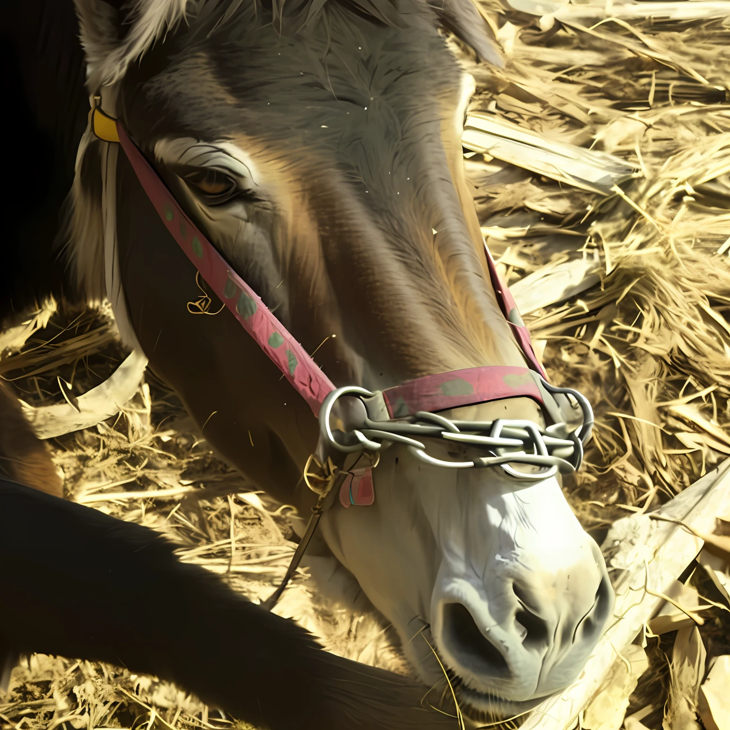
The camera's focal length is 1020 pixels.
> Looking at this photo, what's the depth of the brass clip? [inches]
31.4
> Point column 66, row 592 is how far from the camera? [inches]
35.0
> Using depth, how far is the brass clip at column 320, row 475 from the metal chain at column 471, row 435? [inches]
5.6
